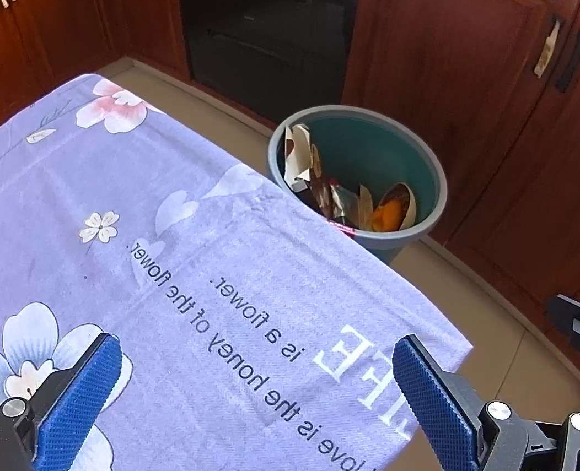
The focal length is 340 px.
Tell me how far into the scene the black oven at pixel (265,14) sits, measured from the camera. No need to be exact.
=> 691 millimetres, roughly.
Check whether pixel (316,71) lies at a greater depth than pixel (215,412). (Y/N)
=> Y
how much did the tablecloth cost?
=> Can't tell the tablecloth's price from a photo.
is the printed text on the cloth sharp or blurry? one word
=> sharp
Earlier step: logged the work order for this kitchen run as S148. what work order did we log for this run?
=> work order S148
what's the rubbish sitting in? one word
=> bin
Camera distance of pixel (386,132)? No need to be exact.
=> Close to 485 millimetres.
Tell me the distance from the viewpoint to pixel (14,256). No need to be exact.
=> Looks like 240 millimetres.
